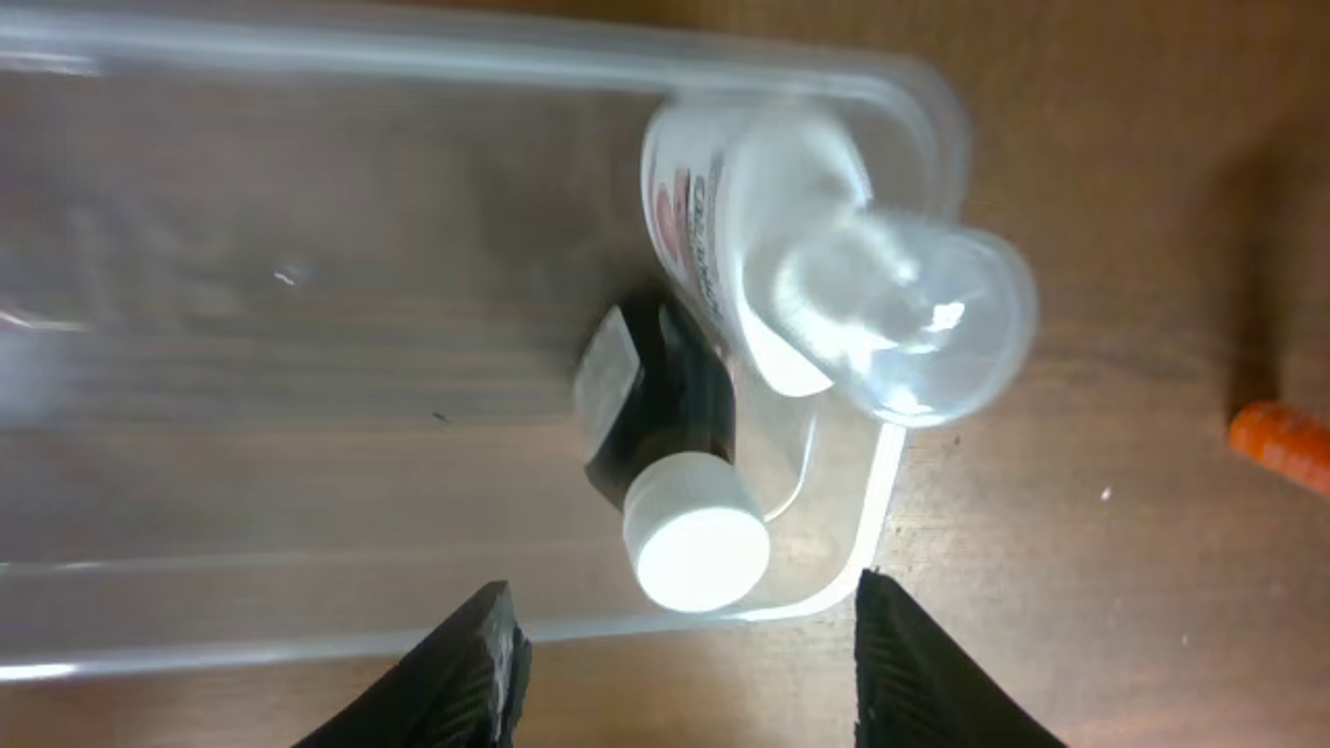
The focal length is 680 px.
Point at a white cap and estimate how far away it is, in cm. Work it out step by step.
Position in the image: (695, 528)
Edge pixels: (665, 457), (721, 605)
Span in pixels = sqrt((721 - 665)^2 + (605 - 457)^2) = 158 px
Physical span ≈ 3.4 cm
Distance = focal length * physical span / span in pixels = 680 * 3.4 / 158 = 14.6 cm
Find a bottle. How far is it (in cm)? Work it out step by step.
Position in the image: (653, 391)
Edge pixels: (586, 473), (734, 437)
Span in pixels = sqrt((734 - 586)^2 + (473 - 437)^2) = 152 px
Physical span ≈ 4.2 cm
Distance = focal length * physical span / span in pixels = 680 * 4.2 / 152 = 18.8 cm
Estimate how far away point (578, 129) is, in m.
0.21
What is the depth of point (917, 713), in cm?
6.2
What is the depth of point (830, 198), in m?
0.12
